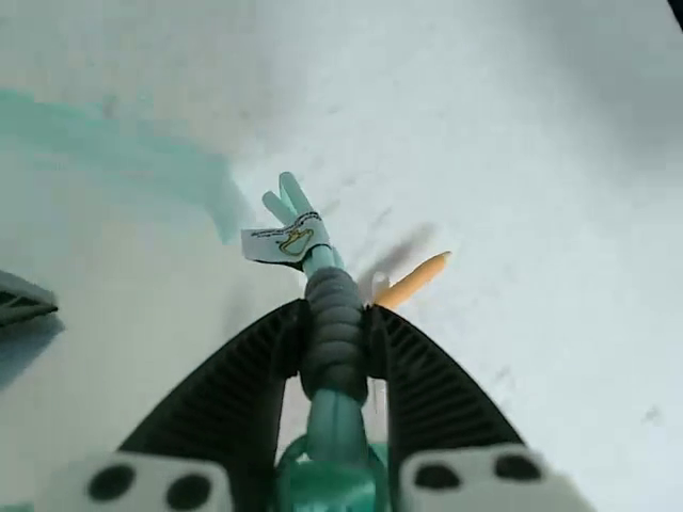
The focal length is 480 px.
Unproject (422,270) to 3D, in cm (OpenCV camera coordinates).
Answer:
(4.4, 0.9, 30.0)

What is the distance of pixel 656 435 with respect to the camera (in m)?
0.36

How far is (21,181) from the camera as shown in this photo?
0.25m

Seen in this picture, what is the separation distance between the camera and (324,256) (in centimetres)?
16.9

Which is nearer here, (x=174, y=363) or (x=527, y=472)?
(x=527, y=472)

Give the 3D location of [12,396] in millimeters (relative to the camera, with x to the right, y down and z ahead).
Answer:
(-181, 75, 256)

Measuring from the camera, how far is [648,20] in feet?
1.07

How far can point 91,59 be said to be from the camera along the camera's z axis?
25.7cm

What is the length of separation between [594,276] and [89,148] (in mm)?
328

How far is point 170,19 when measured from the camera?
0.26 metres

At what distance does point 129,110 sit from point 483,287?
238 mm

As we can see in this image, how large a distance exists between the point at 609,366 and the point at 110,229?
0.34 metres

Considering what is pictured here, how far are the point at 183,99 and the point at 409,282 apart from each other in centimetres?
16.8

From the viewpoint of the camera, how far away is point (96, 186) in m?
0.26

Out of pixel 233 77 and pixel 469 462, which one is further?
pixel 233 77

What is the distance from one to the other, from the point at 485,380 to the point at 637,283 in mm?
133

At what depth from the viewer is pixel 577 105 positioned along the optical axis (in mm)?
320

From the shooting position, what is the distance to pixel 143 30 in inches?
10.26

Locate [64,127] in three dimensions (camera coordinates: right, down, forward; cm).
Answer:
(-15.3, -6.9, 25.7)

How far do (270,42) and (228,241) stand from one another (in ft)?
0.38

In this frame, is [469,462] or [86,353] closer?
[469,462]
